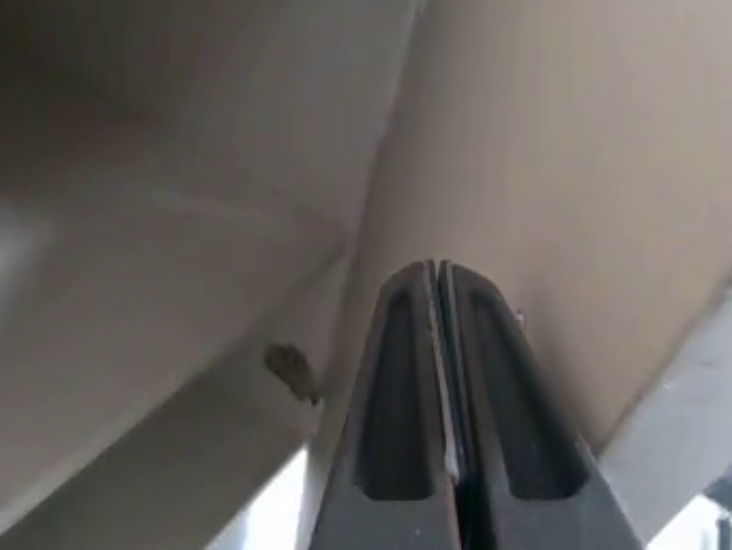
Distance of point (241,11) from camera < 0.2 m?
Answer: No
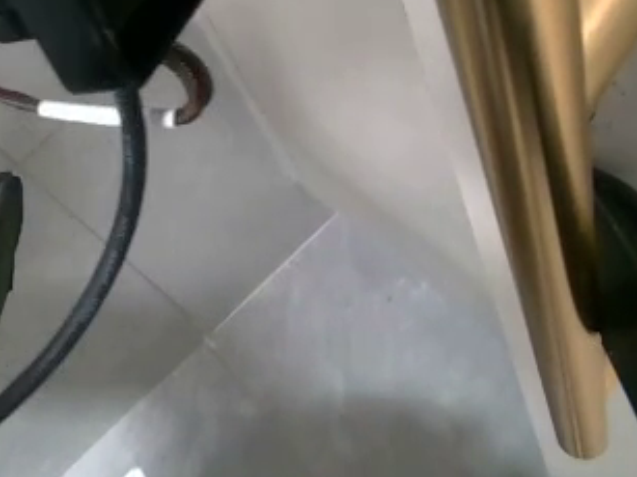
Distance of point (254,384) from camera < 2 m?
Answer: Yes
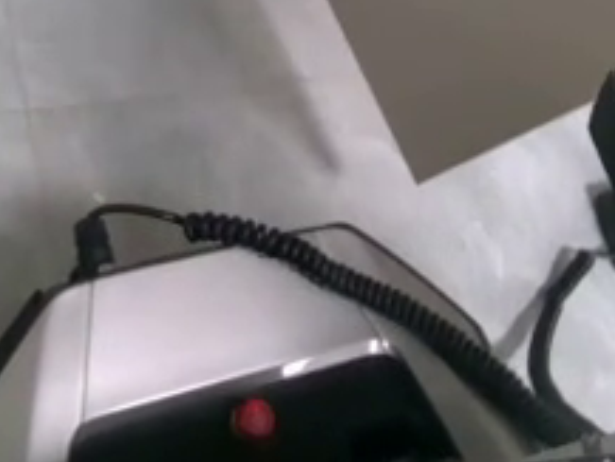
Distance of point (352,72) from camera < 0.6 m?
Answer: No
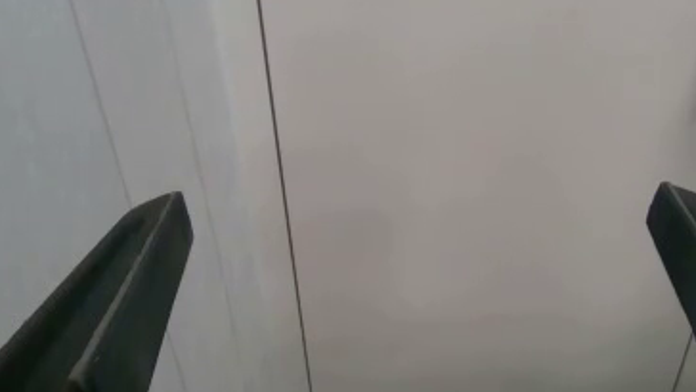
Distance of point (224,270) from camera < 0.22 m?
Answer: No
